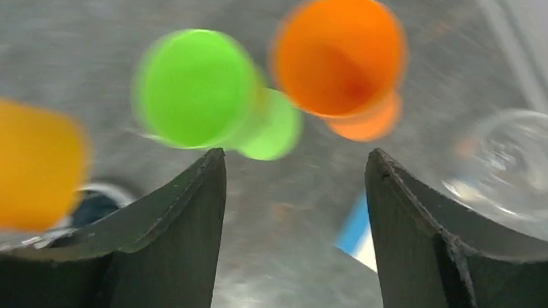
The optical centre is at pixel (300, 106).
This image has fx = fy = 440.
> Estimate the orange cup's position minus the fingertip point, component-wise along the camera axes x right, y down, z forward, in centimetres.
[2.9, -5.6, 15.5]
